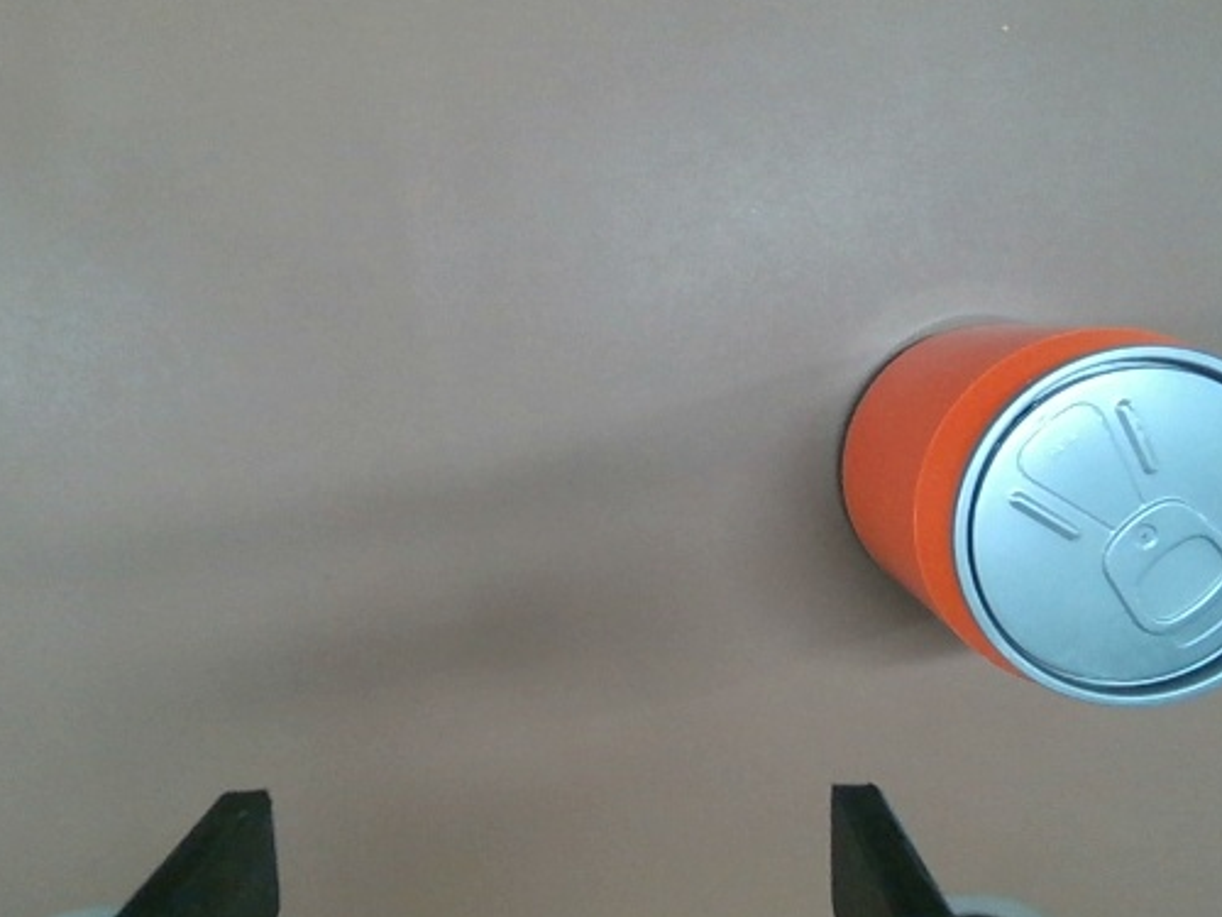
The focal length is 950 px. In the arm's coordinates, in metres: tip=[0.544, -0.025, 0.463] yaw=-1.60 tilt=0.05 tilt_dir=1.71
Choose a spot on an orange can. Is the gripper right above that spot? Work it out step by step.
Orange can: at (1088, 512)
Spot straight below the gripper: (632, 457)
Gap right in the picture ≈ 0.211 m
Gap up in the picture ≈ -0.001 m
Picture right, in the arm's axes = (cos(yaw), sin(yaw)) = (cos(-1.60), sin(-1.60)) = (-0.029, -1.000)
Picture up, in the arm's axes = (-sin(yaw), cos(yaw)) = (1.000, -0.029)
Move = gap right * picture right + gap up * picture up = 0.211 * (-0.029, -1.000) + (-0.001) * (1.000, -0.029) = (-0.007, -0.211) m
Target = tip + move = (0.544, -0.025) + (-0.007, -0.211) = (0.537, -0.236) m
Distance to move = sqrt((-0.007)^2 + (-0.211)^2) = 0.211 m
Lined up (within 0.02 m)? 0.211 >= 0.02, so no
